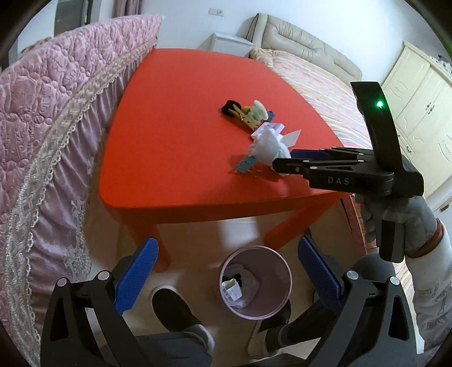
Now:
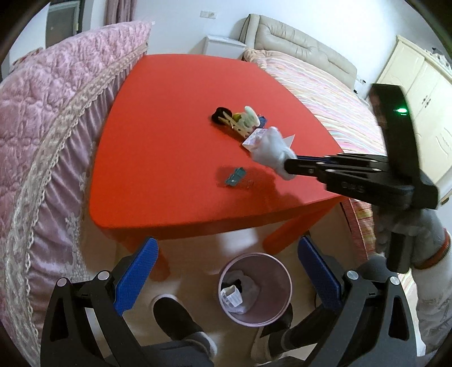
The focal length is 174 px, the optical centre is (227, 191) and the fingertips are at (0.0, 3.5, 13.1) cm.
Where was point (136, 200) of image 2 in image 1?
[146, 182]
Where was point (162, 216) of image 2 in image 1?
[171, 198]
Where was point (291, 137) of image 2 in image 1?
[297, 132]
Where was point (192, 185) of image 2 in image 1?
[201, 171]
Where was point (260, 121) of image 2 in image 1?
[269, 115]
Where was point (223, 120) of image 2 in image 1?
[233, 112]
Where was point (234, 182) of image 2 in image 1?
[242, 170]
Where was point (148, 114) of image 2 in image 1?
[159, 103]
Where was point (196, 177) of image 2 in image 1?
[206, 164]
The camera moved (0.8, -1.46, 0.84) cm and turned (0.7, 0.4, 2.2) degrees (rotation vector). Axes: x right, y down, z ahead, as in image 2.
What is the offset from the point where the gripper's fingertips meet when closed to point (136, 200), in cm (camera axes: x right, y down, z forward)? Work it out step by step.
In image 1: (146, 182)
Lens distortion: too large to triangulate
Depth ≈ 17.8 cm
Right of the camera ≈ -10.4 cm
Down from the camera ≈ 1.0 cm
Offset = (right, down, depth) − fingertips = (-10.4, 1.0, 17.8) − (0.0, 3.5, 13.1) = (-10.4, -2.5, 4.7) cm
Between the fingers? no
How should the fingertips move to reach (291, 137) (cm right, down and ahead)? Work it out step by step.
In image 1: (297, 132)
Lens distortion: too large to triangulate
Depth ≈ 26.9 cm
Right of the camera ≈ 10.6 cm
Down from the camera ≈ -9.0 cm
Offset = (right, down, depth) − fingertips = (10.6, -9.0, 26.9) − (0.0, 3.5, 13.1) = (10.6, -12.5, 13.8) cm
Between the fingers? no
